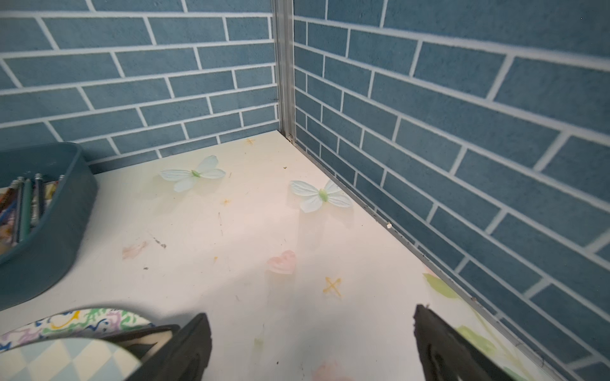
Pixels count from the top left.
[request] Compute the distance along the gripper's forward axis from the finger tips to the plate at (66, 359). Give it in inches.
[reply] 1.4
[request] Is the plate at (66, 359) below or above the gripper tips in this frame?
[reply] below
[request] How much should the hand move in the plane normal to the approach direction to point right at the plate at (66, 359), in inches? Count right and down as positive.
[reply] [-7.8, 3.9]
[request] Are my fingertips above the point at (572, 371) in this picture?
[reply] yes
